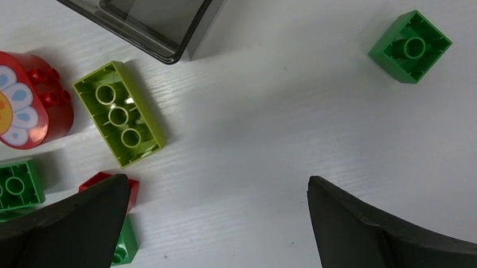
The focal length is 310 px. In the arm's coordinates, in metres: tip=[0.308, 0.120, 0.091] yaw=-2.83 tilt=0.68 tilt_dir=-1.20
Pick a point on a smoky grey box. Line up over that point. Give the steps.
Smoky grey box: pixel (142, 2)
Where the gripper would land: (227, 148)
Error right in the image ≈ -0.055 m
Error up in the image ≈ 0.100 m
Image right, in the arm's axes = (cos(yaw), sin(yaw)) = (cos(-2.83), sin(-2.83)) = (-0.952, -0.307)
Image up, in the arm's axes = (-sin(yaw), cos(yaw)) = (0.307, -0.952)
Move = error right × image right + error up × image up = -0.055 × (-0.952, -0.307) + 0.100 × (0.307, -0.952) = (0.083, -0.078) m
Target = tip + move = (0.308, 0.120) + (0.083, -0.078) = (0.391, 0.042) m
Length of the move = √(0.083² + (-0.078)²) = 0.114 m
Already lined up (within 0.02 m)? 0.114 ≥ 0.02, so no
